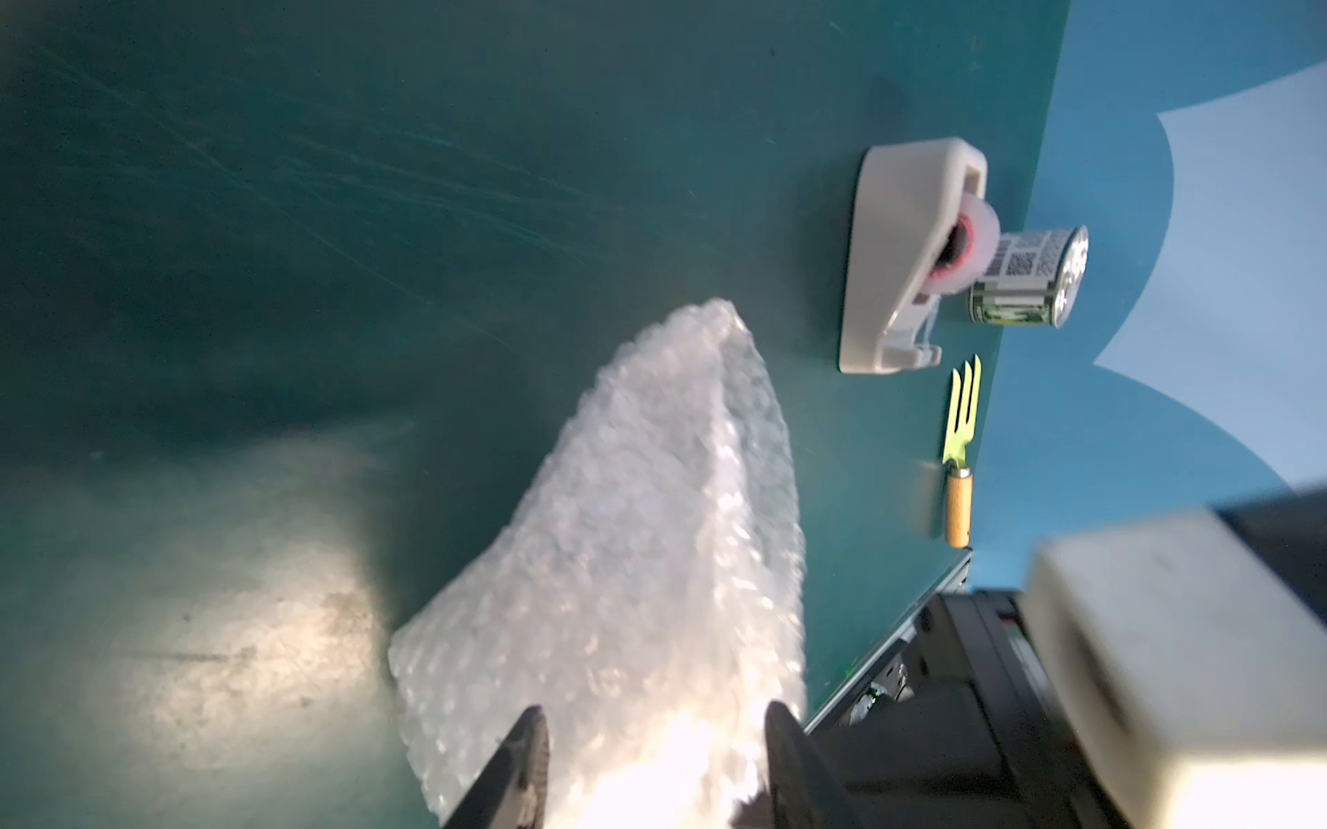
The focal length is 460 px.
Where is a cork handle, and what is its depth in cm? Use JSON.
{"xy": [961, 476], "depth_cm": 48.2}
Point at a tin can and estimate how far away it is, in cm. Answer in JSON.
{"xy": [1025, 291], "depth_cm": 38.5}
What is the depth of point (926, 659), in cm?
14.5
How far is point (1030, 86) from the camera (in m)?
0.394
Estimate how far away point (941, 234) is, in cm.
23.9
